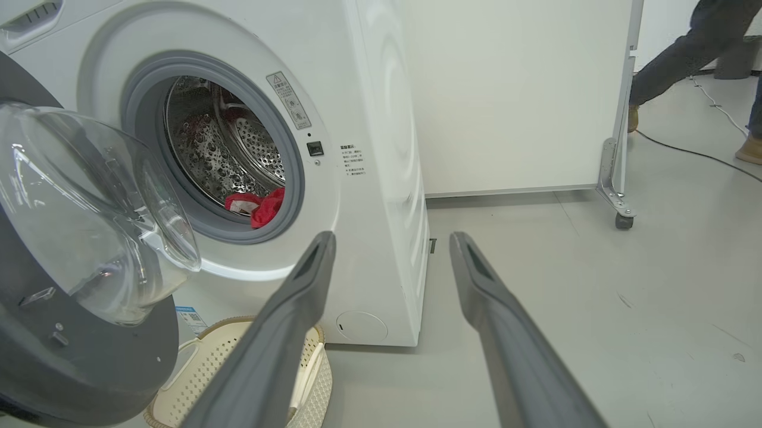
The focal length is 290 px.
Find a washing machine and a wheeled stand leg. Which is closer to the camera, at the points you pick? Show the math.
Washing machine: at (263, 82), depth: about 39.7 cm
Wheeled stand leg: at (625, 214), depth: about 84.1 cm
Compare the depths: 39.7 < 84.1
Answer: washing machine
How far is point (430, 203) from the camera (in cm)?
125.5
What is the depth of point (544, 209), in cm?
104.8
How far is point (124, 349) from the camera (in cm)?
30.0
